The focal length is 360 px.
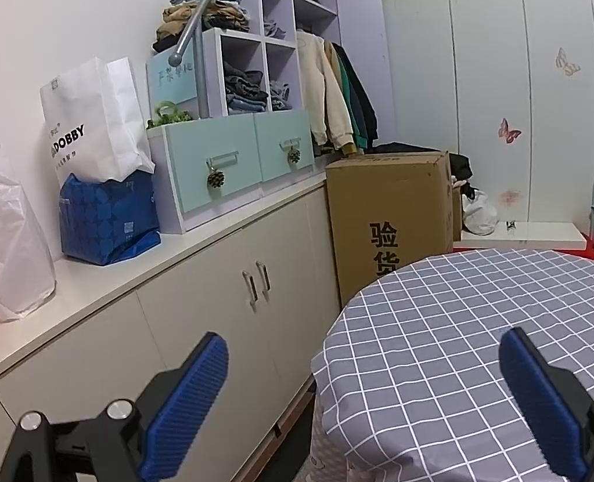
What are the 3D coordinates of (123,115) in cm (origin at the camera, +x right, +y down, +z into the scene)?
(-44.6, -30.5, 78.0)

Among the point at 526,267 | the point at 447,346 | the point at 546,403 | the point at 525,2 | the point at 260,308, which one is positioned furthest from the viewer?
the point at 525,2

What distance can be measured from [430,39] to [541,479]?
6.383ft

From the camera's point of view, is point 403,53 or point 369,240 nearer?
point 369,240

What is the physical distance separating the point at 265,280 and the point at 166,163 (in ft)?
1.496

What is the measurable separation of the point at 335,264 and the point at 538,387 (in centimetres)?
144.5

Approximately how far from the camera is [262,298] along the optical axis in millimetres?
1089

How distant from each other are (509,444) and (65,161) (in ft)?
3.388

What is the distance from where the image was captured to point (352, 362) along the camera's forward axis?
447 millimetres

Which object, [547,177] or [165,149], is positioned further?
[547,177]

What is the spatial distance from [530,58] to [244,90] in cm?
143.5

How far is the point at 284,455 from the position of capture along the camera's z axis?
3.551 ft

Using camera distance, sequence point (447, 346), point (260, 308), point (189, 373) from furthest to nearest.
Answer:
point (260, 308)
point (447, 346)
point (189, 373)

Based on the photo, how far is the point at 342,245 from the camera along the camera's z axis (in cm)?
144.2

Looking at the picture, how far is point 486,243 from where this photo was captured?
4.972 ft

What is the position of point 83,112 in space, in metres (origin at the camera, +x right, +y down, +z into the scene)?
(-0.541, -0.305, 0.728)

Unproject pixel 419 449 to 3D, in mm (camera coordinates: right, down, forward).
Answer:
(110, 205, 291)

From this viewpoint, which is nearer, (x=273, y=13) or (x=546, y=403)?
(x=546, y=403)

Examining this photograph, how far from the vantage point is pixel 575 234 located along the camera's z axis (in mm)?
1369

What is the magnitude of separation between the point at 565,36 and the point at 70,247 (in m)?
2.281

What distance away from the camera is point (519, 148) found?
1.561 m

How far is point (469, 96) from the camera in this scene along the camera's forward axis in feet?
5.243

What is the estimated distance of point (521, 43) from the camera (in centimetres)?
135.6
